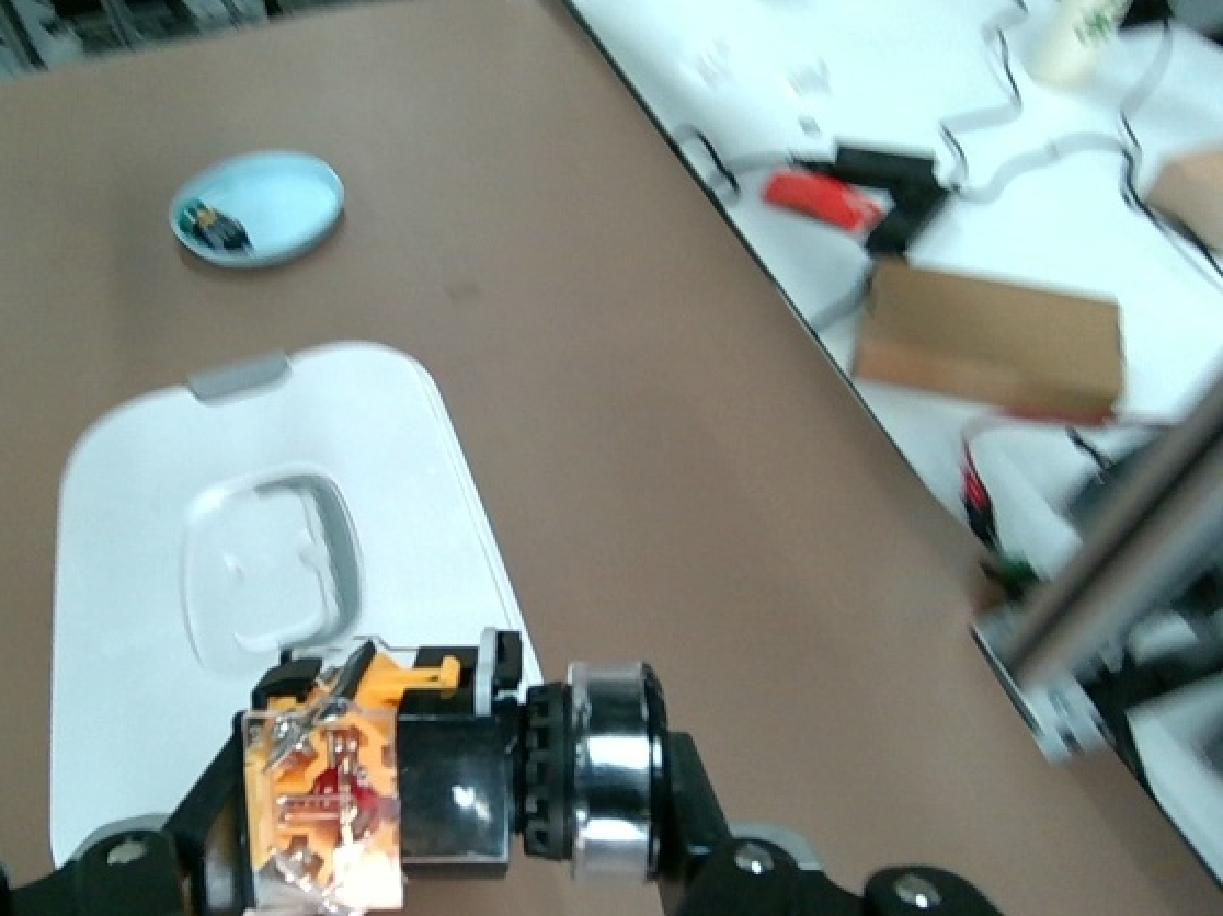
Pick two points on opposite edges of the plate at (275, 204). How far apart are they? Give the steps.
Real span ≈ 18.3 cm
Edge pixels: (172, 226), (342, 192)
Span in the image = √((342 - 172)² + (226 - 192)²) = 173 px
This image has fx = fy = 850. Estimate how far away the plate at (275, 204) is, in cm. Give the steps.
Depth = focal length · real span / span in the image = 850 · 18.3 / 173 = 89.9 cm
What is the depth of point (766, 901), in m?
0.103
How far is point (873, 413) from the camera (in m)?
0.698
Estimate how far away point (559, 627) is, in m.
0.595
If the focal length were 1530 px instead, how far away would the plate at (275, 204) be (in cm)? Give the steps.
Depth = focal length · real span / span in the image = 1530 · 18.3 / 173 = 161.8 cm
